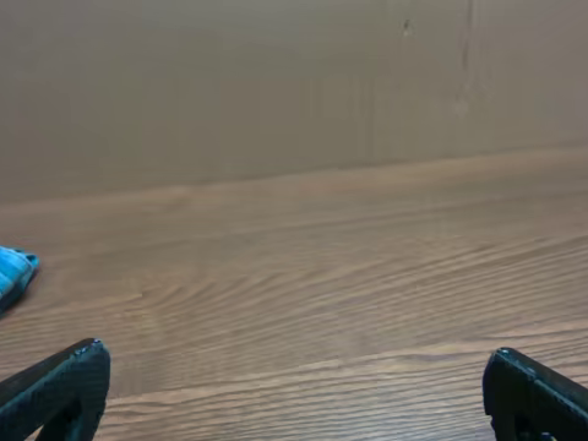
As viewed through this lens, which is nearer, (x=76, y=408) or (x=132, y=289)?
(x=76, y=408)

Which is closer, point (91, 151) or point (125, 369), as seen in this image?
point (125, 369)

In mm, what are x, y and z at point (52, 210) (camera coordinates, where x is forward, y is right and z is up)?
(563, -341, 15)

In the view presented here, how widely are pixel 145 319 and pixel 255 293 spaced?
0.334 feet

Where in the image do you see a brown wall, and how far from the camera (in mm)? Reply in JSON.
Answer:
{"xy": [273, 85], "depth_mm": 570}

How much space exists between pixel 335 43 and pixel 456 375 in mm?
457

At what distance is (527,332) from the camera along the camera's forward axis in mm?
322

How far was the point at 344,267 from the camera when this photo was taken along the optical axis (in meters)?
0.411

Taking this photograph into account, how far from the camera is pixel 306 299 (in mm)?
372

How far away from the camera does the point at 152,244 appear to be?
47.1cm

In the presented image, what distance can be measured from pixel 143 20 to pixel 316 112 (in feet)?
0.853

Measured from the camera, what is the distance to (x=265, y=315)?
35.6 centimetres

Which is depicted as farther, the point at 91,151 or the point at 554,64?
the point at 554,64

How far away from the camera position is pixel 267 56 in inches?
21.73

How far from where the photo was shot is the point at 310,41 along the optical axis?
1.811 ft

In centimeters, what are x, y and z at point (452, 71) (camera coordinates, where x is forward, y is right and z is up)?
(60.3, 24.3, 22.8)

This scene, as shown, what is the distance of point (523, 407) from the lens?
0.079 metres

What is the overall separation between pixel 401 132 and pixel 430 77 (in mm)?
92
